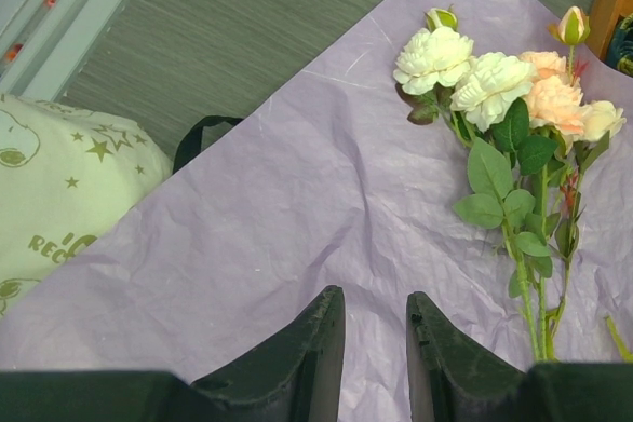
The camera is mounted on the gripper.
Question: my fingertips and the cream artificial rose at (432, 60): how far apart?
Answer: about 30.2 cm

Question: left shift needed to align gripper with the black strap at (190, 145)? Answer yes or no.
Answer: yes

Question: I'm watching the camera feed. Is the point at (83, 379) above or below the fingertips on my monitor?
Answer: below

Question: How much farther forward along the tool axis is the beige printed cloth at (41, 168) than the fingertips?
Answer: about 11.7 cm

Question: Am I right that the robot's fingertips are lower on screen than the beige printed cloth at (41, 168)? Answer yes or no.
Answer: yes

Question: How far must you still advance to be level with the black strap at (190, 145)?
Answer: about 19.4 cm

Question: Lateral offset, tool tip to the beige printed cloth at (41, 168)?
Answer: 18.7 cm left

